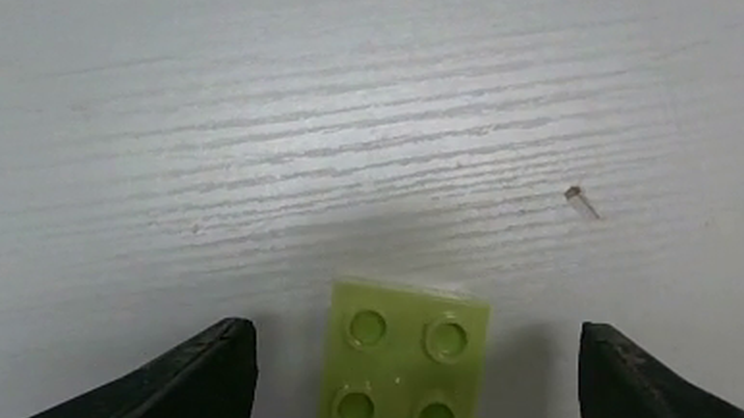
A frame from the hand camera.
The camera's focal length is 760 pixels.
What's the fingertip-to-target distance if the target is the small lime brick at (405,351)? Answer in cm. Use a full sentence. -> From the fingertips, the distance to the small lime brick at (405,351) comes to 0.3 cm.
